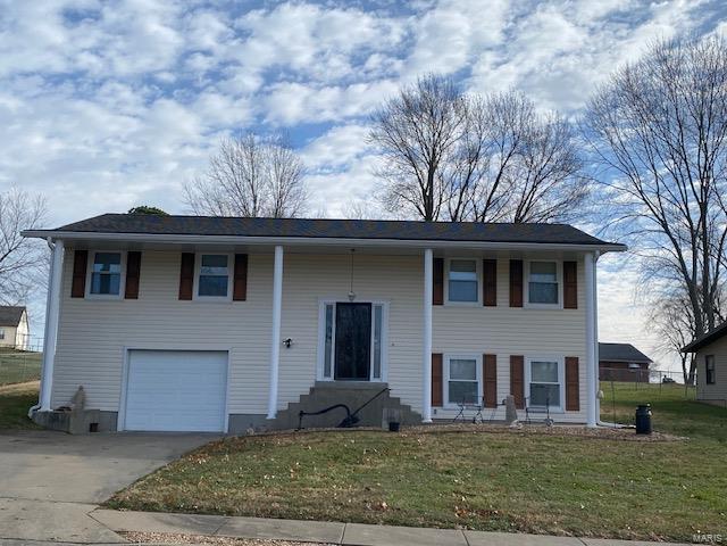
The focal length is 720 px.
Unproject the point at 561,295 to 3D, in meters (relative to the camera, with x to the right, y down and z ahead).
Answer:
(5.02, 0.56, 18.34)

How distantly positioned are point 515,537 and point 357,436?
19.8 ft

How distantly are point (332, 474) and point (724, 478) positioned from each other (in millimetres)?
6059

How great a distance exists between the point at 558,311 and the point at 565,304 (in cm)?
25

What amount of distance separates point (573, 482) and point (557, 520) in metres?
2.01

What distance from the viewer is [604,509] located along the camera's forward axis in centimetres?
912

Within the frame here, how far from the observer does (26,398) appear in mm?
19391

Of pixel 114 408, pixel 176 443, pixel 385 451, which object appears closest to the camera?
pixel 385 451

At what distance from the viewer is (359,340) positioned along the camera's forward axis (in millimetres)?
18125

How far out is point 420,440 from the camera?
13.4 metres

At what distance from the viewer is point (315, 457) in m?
11.7

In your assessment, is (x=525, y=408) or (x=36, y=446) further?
(x=525, y=408)

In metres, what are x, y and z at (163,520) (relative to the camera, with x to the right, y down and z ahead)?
(-2.27, 2.80, 8.20)

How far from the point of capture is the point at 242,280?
18.2 m

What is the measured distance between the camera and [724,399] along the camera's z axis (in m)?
28.6

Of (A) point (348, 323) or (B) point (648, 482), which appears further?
(A) point (348, 323)

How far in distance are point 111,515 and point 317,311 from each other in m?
10.1

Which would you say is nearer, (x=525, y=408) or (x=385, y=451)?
(x=385, y=451)

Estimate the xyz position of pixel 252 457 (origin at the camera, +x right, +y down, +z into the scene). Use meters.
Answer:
(-1.81, 3.02, 11.84)

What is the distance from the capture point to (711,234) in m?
35.6

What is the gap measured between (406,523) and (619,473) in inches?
177

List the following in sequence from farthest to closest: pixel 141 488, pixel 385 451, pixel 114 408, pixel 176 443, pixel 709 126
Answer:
pixel 709 126
pixel 114 408
pixel 176 443
pixel 385 451
pixel 141 488

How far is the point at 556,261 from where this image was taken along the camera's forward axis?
18562 mm
